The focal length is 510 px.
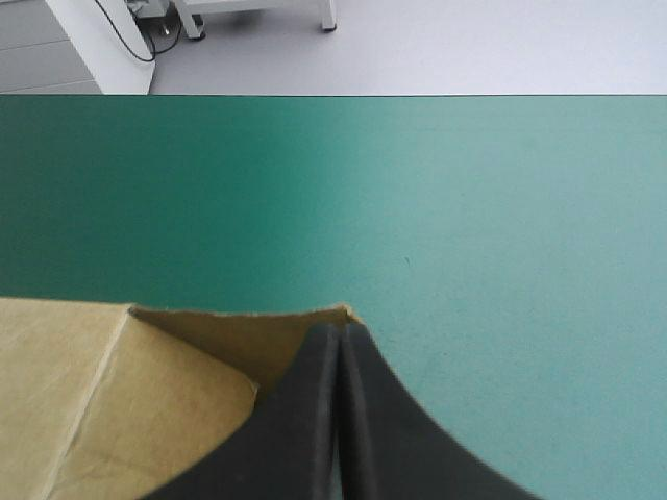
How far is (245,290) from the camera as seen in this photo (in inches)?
17.72

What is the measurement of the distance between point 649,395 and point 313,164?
0.344 m

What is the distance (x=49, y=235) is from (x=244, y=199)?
199mm

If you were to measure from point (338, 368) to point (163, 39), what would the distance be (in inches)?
88.28

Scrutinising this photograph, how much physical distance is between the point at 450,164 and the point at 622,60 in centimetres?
150.6

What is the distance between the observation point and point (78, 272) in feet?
1.599

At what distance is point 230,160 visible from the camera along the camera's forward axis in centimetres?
54.7

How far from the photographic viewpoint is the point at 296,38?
1.987 meters

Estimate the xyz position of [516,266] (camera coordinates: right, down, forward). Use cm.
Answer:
(15.2, 3.3, 42.8)

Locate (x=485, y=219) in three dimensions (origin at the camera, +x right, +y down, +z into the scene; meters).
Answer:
(0.136, -0.006, 0.460)

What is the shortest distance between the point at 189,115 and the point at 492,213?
35.9 centimetres

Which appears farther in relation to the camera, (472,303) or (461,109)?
(461,109)

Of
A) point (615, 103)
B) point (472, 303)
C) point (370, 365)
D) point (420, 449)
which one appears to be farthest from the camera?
point (615, 103)

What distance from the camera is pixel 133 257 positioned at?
0.488 meters

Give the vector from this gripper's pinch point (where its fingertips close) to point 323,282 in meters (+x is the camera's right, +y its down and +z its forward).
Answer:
(-0.009, 0.017, 0.321)

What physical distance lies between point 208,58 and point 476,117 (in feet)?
5.427

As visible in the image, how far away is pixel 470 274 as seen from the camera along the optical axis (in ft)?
1.409

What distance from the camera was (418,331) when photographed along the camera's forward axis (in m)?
0.406

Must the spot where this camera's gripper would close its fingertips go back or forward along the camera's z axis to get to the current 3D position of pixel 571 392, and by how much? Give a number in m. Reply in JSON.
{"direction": "forward", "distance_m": 0.243}

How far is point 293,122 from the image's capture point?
1.866 ft

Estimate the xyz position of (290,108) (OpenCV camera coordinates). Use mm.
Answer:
(-48, -133, 583)

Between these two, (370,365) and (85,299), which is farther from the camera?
(85,299)

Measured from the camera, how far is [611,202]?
453 millimetres

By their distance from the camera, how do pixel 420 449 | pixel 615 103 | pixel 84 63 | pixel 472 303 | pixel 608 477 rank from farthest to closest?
pixel 84 63
pixel 615 103
pixel 472 303
pixel 608 477
pixel 420 449

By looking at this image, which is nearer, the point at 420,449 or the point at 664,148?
the point at 420,449

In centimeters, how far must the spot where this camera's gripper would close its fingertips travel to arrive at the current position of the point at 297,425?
4.6

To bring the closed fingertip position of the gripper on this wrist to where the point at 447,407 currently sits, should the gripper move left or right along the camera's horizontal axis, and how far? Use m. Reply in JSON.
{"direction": "right", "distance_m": 0.081}
